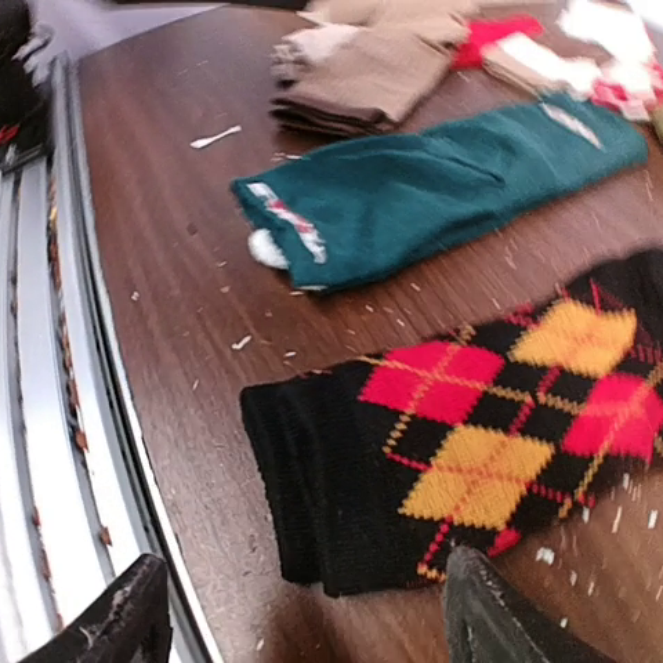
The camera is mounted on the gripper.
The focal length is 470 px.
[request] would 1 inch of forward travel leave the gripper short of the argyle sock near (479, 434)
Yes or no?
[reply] Yes
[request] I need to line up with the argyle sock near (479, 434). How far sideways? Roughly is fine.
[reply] I'd say 0.06 meters to the right.
